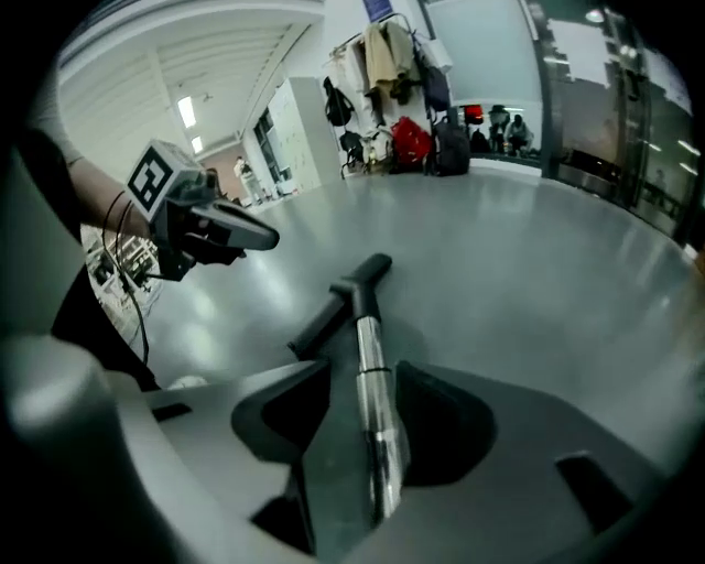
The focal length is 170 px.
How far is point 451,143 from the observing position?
877 millimetres

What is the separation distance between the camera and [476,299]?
0.818ft

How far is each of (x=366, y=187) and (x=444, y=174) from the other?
2.011 feet

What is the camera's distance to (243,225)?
16.1cm

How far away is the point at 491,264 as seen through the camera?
29.7cm

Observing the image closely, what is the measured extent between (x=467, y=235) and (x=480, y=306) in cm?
25.4

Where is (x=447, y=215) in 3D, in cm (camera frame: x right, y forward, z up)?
(31.1, 51.7, 23.1)

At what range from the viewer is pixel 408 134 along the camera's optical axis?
0.997 m

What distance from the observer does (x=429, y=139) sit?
102.3 cm

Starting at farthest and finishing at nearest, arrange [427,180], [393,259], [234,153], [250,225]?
1. [234,153]
2. [427,180]
3. [393,259]
4. [250,225]

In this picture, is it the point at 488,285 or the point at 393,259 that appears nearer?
the point at 488,285

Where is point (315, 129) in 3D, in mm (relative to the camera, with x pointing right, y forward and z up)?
(-572, 1716, 2028)

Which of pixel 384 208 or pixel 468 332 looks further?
pixel 384 208

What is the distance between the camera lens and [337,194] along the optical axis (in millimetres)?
1146

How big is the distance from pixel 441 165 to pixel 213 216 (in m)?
1.427

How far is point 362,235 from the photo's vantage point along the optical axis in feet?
1.726

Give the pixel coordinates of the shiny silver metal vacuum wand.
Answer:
(367, 332)

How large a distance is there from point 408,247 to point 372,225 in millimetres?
206
